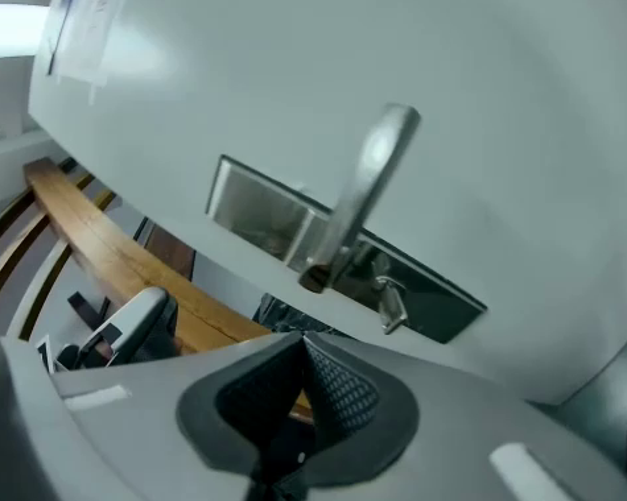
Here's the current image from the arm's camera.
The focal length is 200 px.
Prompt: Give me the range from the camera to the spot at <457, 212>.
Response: 6.1 in

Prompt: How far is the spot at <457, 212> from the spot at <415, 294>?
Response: 3.8 in

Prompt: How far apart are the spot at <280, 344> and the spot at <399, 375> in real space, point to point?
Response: 2.2 in

